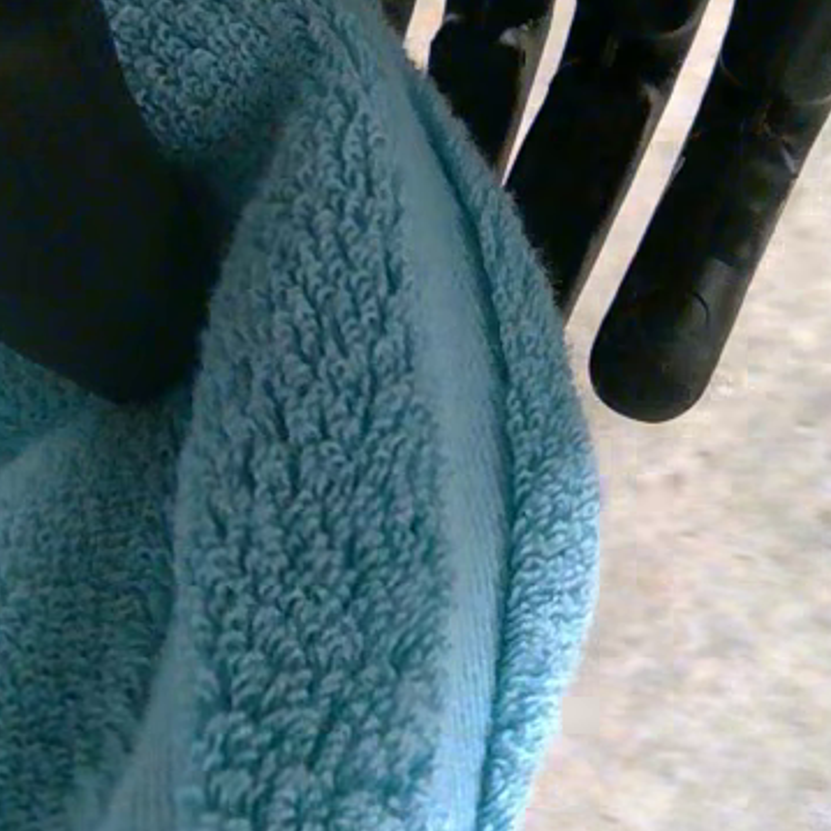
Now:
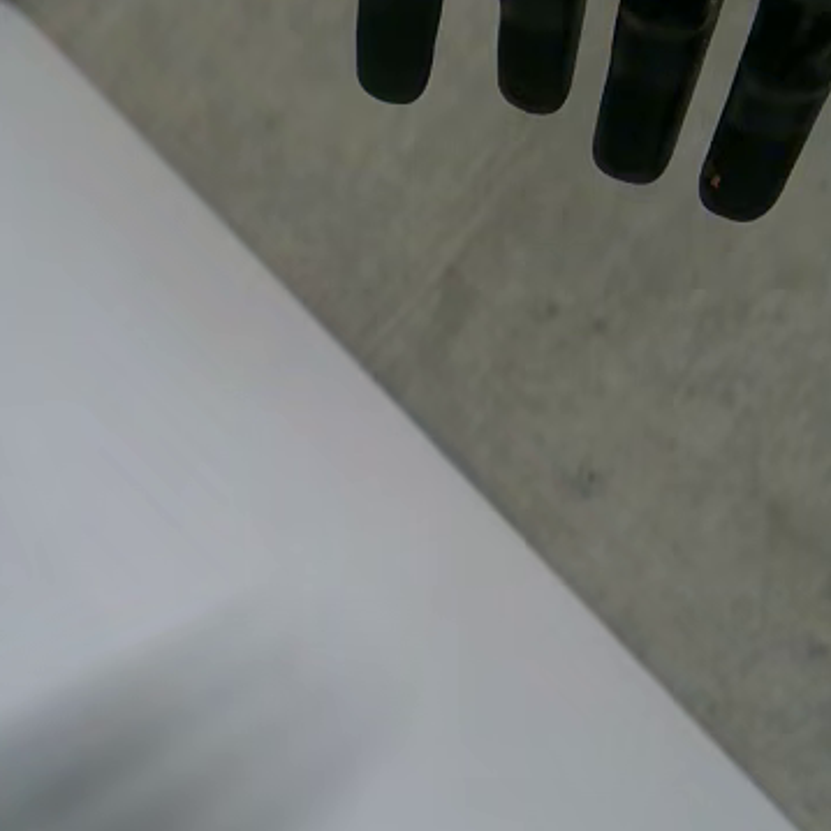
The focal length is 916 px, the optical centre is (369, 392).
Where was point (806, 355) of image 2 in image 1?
[743, 729]
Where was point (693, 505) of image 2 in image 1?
out of view
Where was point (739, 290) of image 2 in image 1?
[672, 657]
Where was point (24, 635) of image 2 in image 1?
out of view
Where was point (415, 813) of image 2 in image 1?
out of view
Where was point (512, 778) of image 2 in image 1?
out of view
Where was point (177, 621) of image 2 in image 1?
out of view
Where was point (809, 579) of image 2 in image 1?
out of view
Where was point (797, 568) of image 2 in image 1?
out of view
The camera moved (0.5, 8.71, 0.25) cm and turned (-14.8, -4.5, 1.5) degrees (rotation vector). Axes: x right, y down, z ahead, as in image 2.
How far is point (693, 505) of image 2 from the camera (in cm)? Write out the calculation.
In image 1: out of view, so can't triangulate
Depth ≈ 68.6 cm
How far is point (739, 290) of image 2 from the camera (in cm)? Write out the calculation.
In image 1: (672, 657)
Lens distortion: small
With the camera's turn undone = (672, 657) rotated by (14.8, 4.5, -1.5) degrees = (745, 409)
Shift in y = 409 − 290 = 119 px
Pixels from centre = 409 − 392 = 17 px
Depth = (focal length × move down − pixels from centre × move ahead) / shift = (916 × 8.71 − 17 × 0.25) / 119 = (7978.36 − 4.25) / 119 = 7974.11 / 119 = 67.0 cm
